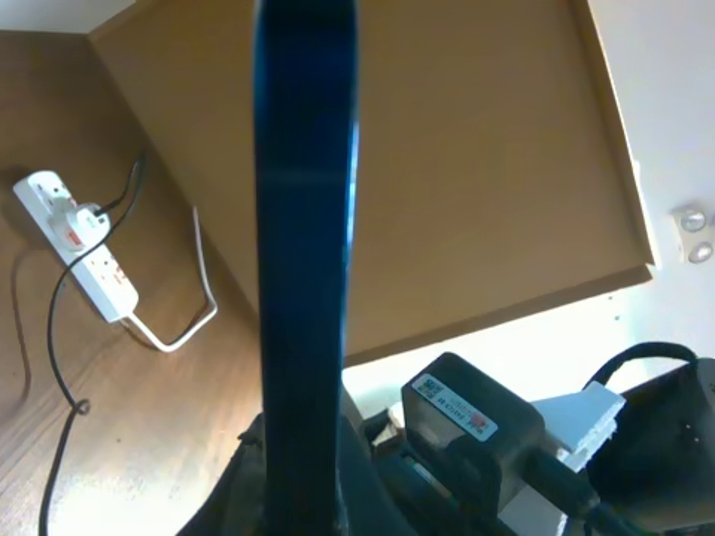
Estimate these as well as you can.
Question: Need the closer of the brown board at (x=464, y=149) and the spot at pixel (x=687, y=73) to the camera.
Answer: brown board at (x=464, y=149)

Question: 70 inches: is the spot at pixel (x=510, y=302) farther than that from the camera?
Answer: no

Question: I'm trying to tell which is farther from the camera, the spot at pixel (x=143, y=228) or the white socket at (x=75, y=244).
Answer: spot at pixel (x=143, y=228)

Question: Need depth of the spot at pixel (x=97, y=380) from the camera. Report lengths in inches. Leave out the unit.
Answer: 21.7

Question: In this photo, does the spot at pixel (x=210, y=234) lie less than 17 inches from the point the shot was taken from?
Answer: no

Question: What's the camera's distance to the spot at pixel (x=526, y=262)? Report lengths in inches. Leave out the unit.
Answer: 38.0

